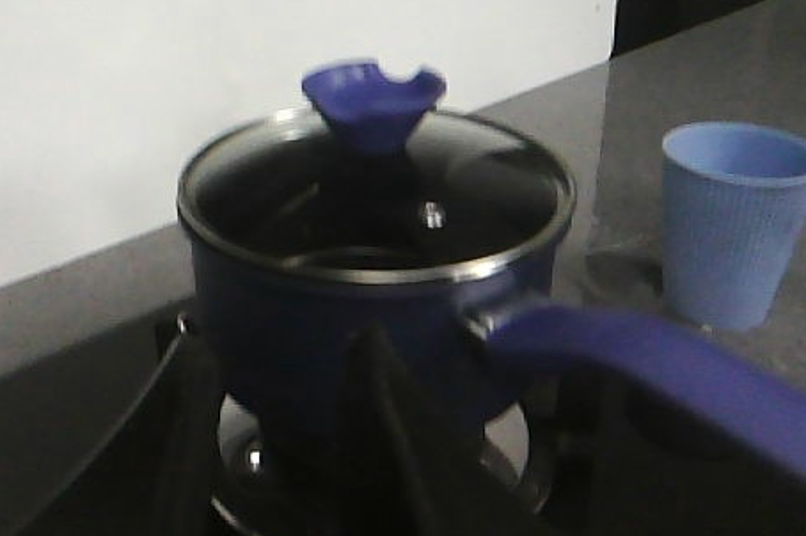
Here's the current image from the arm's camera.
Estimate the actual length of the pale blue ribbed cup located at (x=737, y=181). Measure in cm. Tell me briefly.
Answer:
Looks like 11.8 cm.
